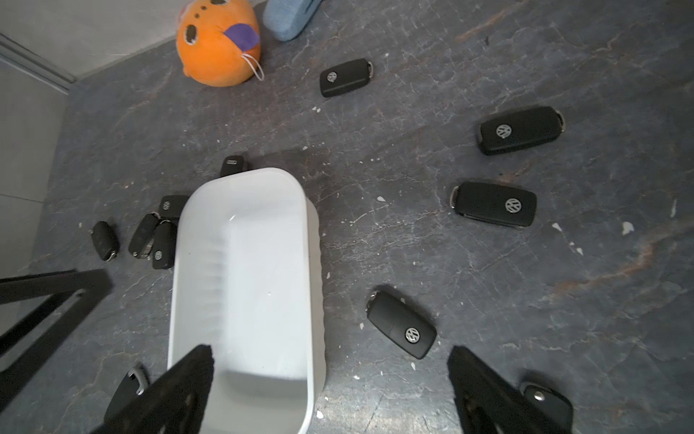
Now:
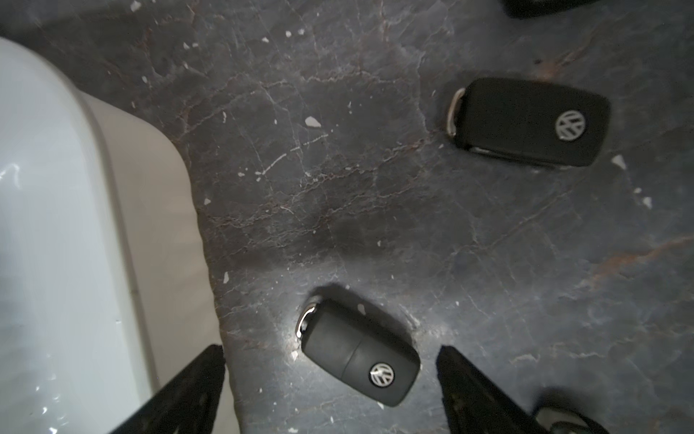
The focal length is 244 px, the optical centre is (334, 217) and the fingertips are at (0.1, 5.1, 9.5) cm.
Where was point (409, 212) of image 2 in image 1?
[431, 247]
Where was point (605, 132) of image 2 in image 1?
[535, 209]
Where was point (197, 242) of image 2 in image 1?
[319, 253]
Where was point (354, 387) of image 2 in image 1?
[395, 342]
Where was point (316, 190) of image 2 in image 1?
[380, 232]
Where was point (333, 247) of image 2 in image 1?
[388, 263]
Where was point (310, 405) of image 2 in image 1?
[368, 361]
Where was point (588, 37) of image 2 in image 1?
[528, 163]
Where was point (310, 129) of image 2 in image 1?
[379, 202]
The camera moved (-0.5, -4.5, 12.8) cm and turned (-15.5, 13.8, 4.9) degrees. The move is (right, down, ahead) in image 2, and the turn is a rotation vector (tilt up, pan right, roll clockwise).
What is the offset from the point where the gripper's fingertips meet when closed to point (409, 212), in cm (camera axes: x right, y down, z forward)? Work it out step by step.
Same point in image 1: (431, 247)
Lens distortion: small
Corrected for the turn = (431, 247) rotated by (15.5, -13.8, -4.9) degrees = (367, 175)
Shift in x = 367 − 409 = -42 px
Pixels from centre = 367 − 334 = 33 px
Depth = (focal length × move right − pixels from centre × move ahead) ÷ shift = (244 × (-0.5) − 33 × 12.8) ÷ (-42) = (-122 − 422.4) ÷ (-42) = -544.4 ÷ (-42) = 13.0 cm
Right of the camera = (x − centre x) × depth ÷ focal length = (409 − 334) × 13.0 ÷ 244 = 4.0 cm
Down from the camera = (y − centre y) × depth ÷ focal length = (212 − 217) × 13.0 ÷ 244 = -0.3 cm
From the fingertips = (right, down, depth) − fingertips = (4.0, -0.3, 13.0) − (0.1, 5.1, 9.5) = (3.9, -5.4, 3.5) cm
Would the fingertips close on that exact spot? no
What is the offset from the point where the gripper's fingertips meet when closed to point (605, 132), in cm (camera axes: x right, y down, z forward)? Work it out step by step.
Same point in image 1: (535, 209)
Lens distortion: small
Corrected for the turn = (535, 209) rotated by (15.5, -13.8, -4.9) degrees = (455, 133)
Shift in x = 455 − 605 = -150 px
Pixels from centre = 455 − 334 = 121 px
Depth = (focal length × move right − pixels from centre × move ahead) ÷ shift = (244 × (-0.5) − 121 × 12.8) ÷ (-150) = (-122 − 1548.8) ÷ (-150) = -1670.8 ÷ (-150) = 11.1 cm
Right of the camera ≈ 12.4 cm
Down from the camera ≈ -3.6 cm
From the fingertips = (right, down, depth) − fingertips = (12.4, -3.6, 11.1) − (0.1, 5.1, 9.5) = (12.3, -8.7, 1.6) cm
Would the fingertips close on that exact spot? no
